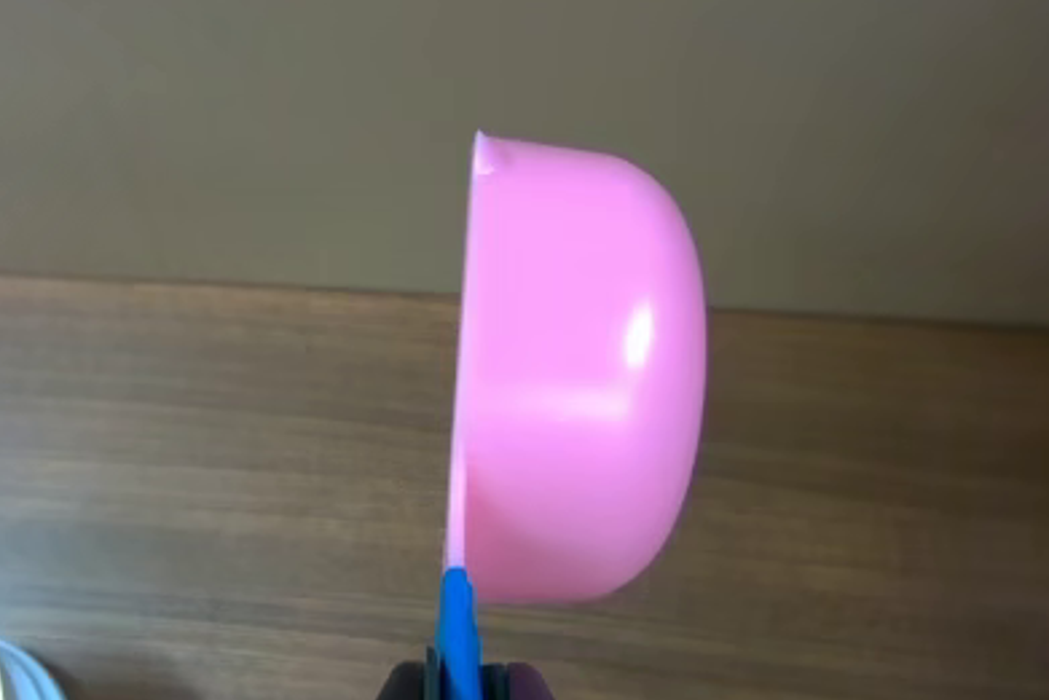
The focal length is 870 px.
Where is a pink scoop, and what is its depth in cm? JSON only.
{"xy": [580, 307], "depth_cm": 11.0}
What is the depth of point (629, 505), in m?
0.113
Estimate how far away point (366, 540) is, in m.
0.497
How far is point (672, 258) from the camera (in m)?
0.116
